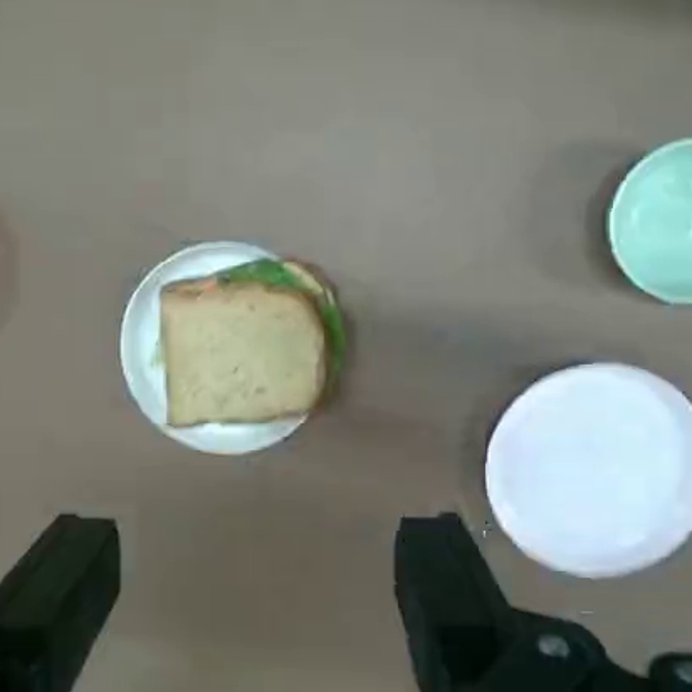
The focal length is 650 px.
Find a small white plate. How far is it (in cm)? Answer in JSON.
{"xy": [602, 457], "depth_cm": 55.4}
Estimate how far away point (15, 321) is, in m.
0.607
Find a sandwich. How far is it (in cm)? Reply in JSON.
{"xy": [254, 331], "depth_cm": 50.1}
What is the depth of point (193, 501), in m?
0.608
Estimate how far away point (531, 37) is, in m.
0.522
